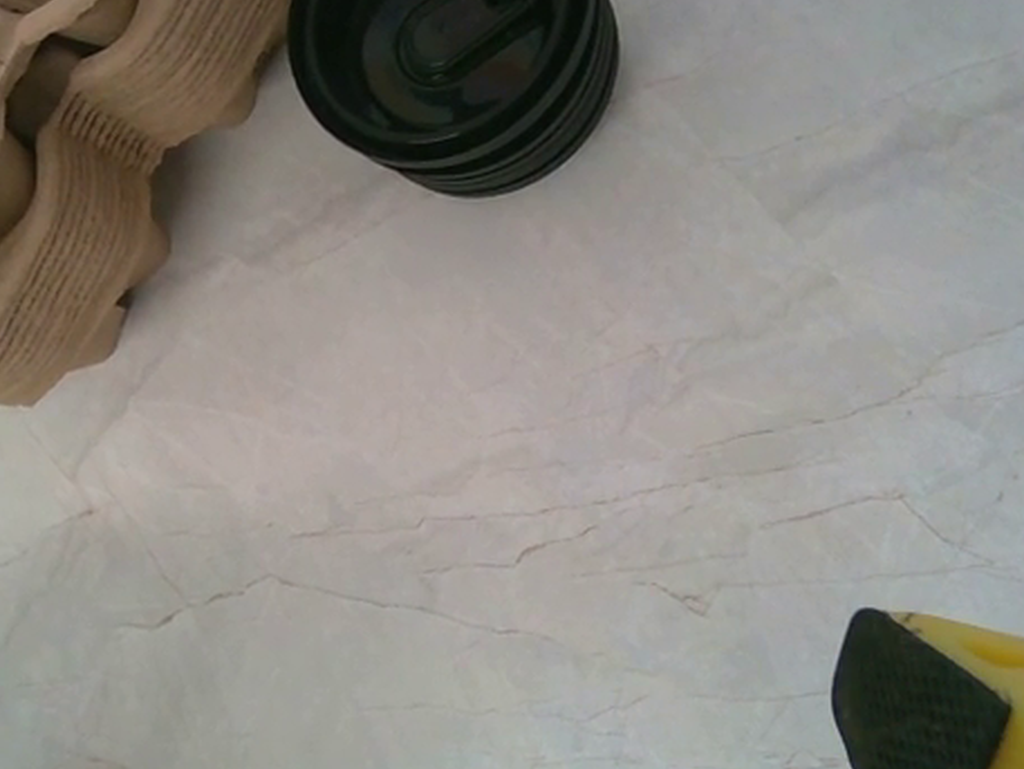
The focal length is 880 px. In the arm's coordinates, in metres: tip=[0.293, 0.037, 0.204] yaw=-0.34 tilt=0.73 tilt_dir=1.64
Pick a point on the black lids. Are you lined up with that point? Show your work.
Black lids: pixel (455, 21)
Where the gripper would land if lowered vertically: (611, 559)
Error right in the picture ≈ -0.029 m
Error up in the picture ≈ 0.157 m
Picture right, in the arm's axes = (cos(yaw), sin(yaw)) = (cos(-0.34), sin(-0.34)) = (0.943, -0.333)
Picture up, in the arm's axes = (-sin(yaw), cos(yaw)) = (0.333, 0.943)
Move = error right × picture right + error up × picture up = -0.029 × (0.943, -0.333) + 0.157 × (0.333, 0.943) = (0.025, 0.158) m
Goal = tip + move = (0.293, 0.037) + (0.025, 0.158) = (0.318, 0.195) m
Length of the move = √(0.025² + 0.158²) = 0.160 m
Lined up (within 0.02 m)? 0.160 ≥ 0.02, so no
